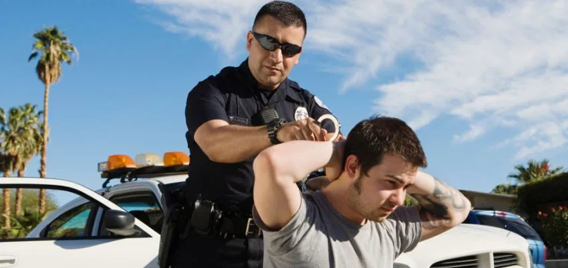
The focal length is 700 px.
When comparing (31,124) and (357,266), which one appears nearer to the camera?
(357,266)

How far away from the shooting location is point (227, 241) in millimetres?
3010

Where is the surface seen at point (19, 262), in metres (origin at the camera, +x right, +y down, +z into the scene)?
(-1.82, 0.88, 4.86)

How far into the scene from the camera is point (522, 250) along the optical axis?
579 centimetres

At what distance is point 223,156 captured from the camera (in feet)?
8.72

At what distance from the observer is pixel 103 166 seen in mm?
6559

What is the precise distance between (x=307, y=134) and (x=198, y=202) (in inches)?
34.1

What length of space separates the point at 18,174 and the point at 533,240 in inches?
1601

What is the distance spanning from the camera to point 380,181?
2332 mm

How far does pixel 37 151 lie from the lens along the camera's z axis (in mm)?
44562

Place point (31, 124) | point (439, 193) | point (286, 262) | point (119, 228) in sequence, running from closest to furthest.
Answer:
1. point (286, 262)
2. point (439, 193)
3. point (119, 228)
4. point (31, 124)

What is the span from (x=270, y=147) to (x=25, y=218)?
1850 centimetres

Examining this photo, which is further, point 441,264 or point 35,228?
point 35,228

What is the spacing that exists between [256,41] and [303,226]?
1.02 m

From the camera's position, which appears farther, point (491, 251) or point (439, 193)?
point (491, 251)

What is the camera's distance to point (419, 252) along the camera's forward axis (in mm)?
5094

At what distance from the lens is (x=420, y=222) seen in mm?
2764

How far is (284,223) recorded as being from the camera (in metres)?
2.25

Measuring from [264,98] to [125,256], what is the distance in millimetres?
2313

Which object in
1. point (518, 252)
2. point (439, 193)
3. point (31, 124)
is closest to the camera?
point (439, 193)

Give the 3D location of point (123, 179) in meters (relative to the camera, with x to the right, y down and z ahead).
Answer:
(-1.45, 0.41, 6.39)

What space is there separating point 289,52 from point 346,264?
103cm

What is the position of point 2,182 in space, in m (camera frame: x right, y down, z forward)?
(-2.04, 0.35, 5.09)
